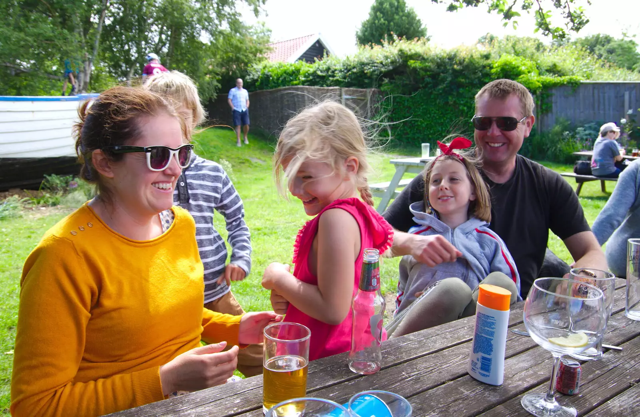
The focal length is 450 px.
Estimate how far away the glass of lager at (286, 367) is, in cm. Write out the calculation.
Edges: (303, 325), (263, 413)
Actual span ≈ 23.9 cm
Span in the image = sqrt((303 - 263)^2 + (413 - 325)^2) = 97 px
Distance from the camera = focal length * actual span / span in the image = 450 * 23.9 / 97 = 110.9 cm
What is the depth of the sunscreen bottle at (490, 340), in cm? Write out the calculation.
Edges: (494, 285), (484, 382)
Actual span ≈ 27.5 cm
Span in the image = sqrt((494 - 484)^2 + (382 - 285)^2) = 98 px
Distance from the camera = focal length * actual span / span in the image = 450 * 27.5 / 98 = 126.3 cm
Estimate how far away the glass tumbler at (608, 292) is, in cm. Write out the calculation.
Edges: (590, 268), (590, 360)
Actual span ≈ 28.5 cm
Span in the image = 360 - 268 = 92 px
Distance from the camera = focal length * actual span / span in the image = 450 * 28.5 / 92 = 139.4 cm
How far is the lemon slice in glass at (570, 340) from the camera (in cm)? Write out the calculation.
Edges: (549, 342), (587, 335)
Actual span ≈ 9.6 cm
Span in the image = sqrt((587 - 549)^2 + (342 - 335)^2) = 39 px
Distance from the camera = focal length * actual span / span in the image = 450 * 9.6 / 39 = 110.8 cm
